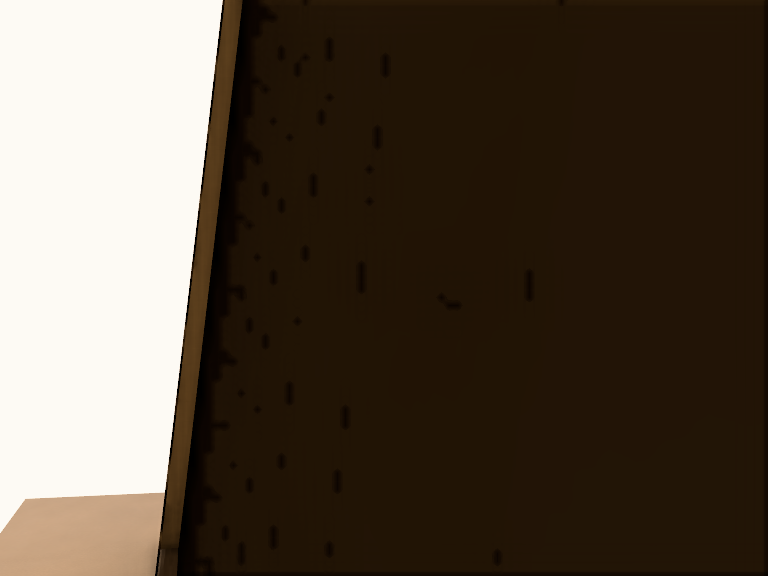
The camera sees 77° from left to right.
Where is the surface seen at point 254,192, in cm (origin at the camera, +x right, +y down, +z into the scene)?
(-13.5, -9.9, 49.9)

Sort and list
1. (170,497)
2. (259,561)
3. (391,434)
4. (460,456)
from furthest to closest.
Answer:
(170,497), (259,561), (391,434), (460,456)

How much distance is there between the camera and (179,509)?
1.47 meters

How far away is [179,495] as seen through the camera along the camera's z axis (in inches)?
57.76

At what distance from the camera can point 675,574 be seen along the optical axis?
0.05m

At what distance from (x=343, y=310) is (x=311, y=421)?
5.3cm

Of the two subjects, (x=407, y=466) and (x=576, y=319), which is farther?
(x=407, y=466)

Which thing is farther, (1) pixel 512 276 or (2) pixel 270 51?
(2) pixel 270 51

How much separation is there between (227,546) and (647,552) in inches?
16.24

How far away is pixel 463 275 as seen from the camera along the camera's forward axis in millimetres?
96

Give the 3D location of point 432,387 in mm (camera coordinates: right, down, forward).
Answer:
(10, 21, 103)

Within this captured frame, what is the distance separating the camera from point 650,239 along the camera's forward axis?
5.7 centimetres

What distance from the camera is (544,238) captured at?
0.07 m

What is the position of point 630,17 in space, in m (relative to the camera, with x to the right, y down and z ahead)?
(0.033, -0.036, 0.064)

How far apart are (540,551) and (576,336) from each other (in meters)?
0.03

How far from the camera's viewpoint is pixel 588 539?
0.199 feet

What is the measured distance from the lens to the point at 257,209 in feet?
1.49

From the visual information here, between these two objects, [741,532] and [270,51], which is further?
[270,51]

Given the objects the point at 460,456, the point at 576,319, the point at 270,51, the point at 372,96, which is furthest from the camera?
the point at 270,51

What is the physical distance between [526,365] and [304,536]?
0.475 ft

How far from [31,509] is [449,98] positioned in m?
2.05

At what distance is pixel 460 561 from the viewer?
0.09 meters

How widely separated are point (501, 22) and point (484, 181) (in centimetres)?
3.1
